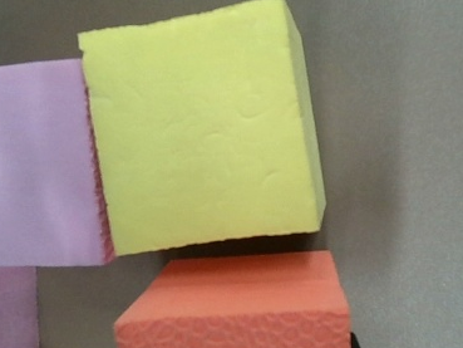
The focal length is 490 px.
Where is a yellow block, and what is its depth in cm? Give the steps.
Pixel: (201, 98)
Opposite edges: (186, 16), (223, 239)
Size in pixels = √((223 − 186)² + (239 − 16)²) = 226 px
Physical size ≈ 6.1 cm
Depth = focal length × physical size ÷ size in pixels = 490 × 6.1 ÷ 226 = 13.2 cm
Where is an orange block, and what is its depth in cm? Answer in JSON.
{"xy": [234, 344], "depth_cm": 11.9}
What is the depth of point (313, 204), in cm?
13.1
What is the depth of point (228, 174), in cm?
13.2
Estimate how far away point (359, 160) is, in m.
0.186
